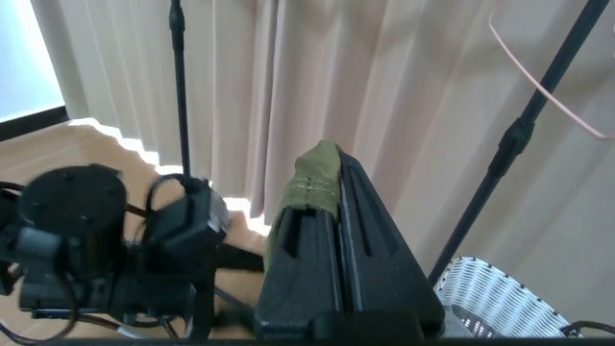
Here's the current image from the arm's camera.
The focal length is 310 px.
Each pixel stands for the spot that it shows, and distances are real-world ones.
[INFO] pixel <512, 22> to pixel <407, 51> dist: 8.3 in
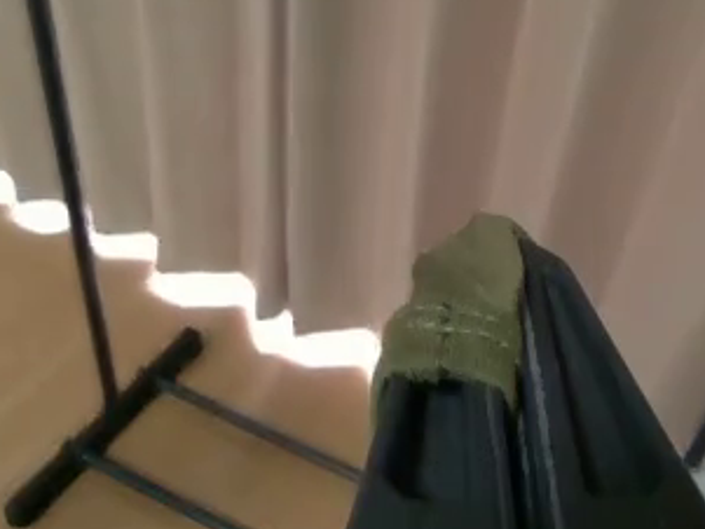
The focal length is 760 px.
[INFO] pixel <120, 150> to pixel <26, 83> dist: 7.0 in
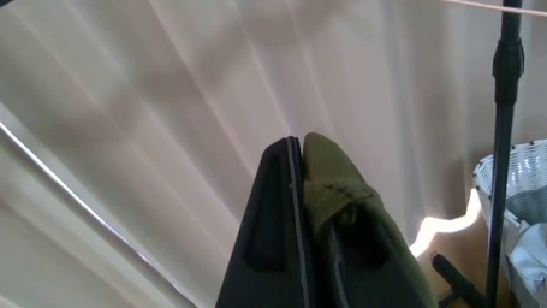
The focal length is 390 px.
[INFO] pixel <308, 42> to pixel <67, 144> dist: 16.7 in
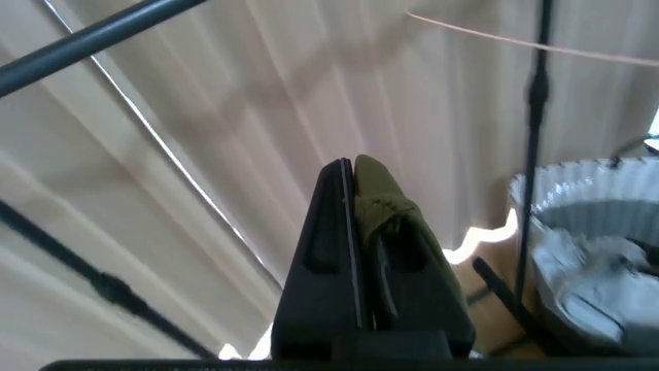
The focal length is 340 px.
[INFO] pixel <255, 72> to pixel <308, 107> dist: 5.6 in
